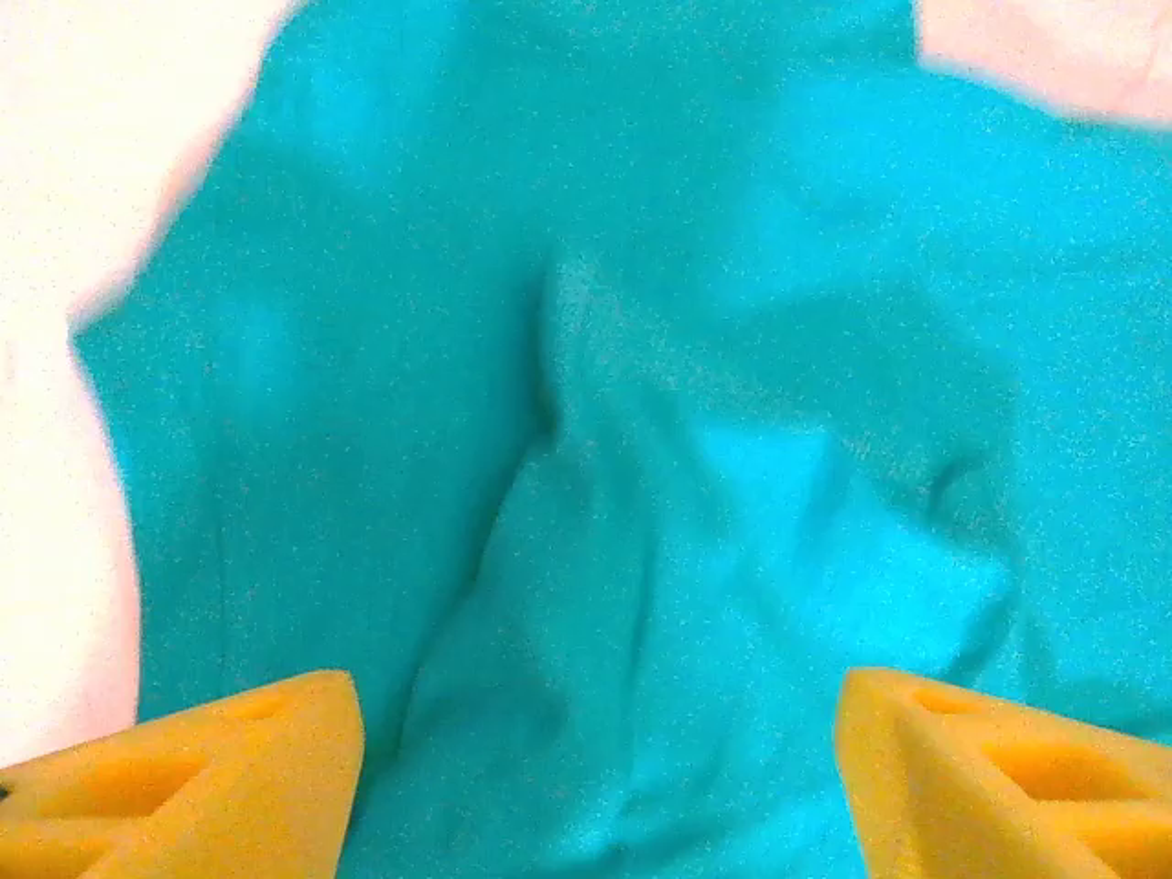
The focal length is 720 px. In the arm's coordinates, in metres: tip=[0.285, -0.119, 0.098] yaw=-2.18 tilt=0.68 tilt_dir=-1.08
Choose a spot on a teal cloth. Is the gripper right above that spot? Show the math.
Teal cloth: pixel (616, 379)
Spot straight below the gripper: (480, 637)
Offset right in the image ≈ 0.035 m
Offset up in the image ≈ 0.063 m
Image right, in the arm's axes = (cos(yaw), sin(yaw)) = (cos(-2.18), sin(-2.18)) = (-0.572, -0.820)
Image up, in the arm's axes = (-sin(yaw), cos(yaw)) = (0.820, -0.572)
Move = offset right × image right + offset up × image up = 0.035 × (-0.572, -0.820) + 0.063 × (0.820, -0.572) = (0.032, -0.065) m
Target = tip + move = (0.285, -0.119) + (0.032, -0.065) = (0.317, -0.184) m
Length of the move = √(0.032² + (-0.065)²) = 0.072 m
Lined up (within 0.02 m)? 0.072 ≥ 0.02, so no
